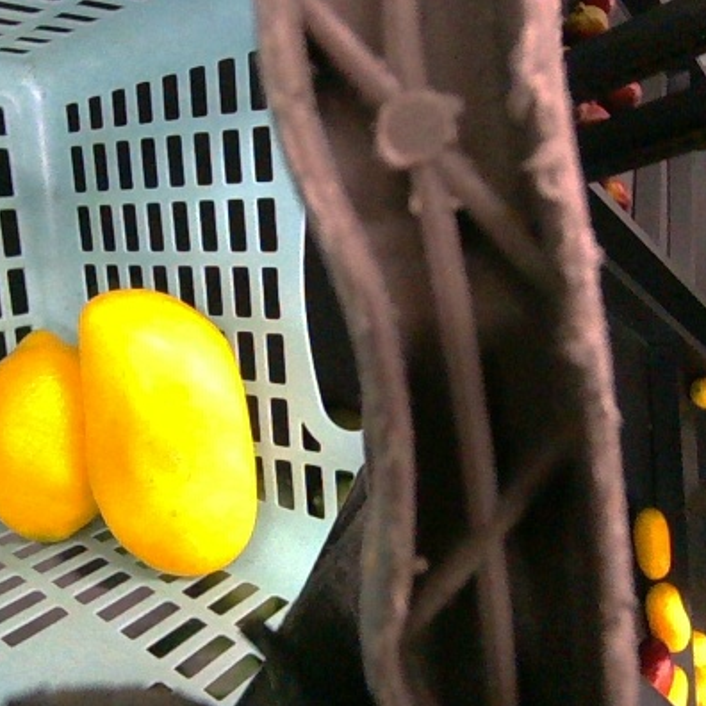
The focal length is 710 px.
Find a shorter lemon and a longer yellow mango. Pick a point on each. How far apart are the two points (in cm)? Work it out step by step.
Shorter lemon: at (34, 434), depth: about 27.3 cm
Longer yellow mango: at (166, 434), depth: about 26.3 cm
Gap in the image plane: about 5.3 cm
Depth gap = 27.3 - 26.3 = 1.0 cm
Total distance = sqrt(gap in the image plane^2 + depth gap^2) = sqrt(5.3^2 + 1.0^2) = 5.4 cm
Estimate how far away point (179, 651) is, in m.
0.242
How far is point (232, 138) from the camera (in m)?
0.266
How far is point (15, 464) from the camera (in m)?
0.274
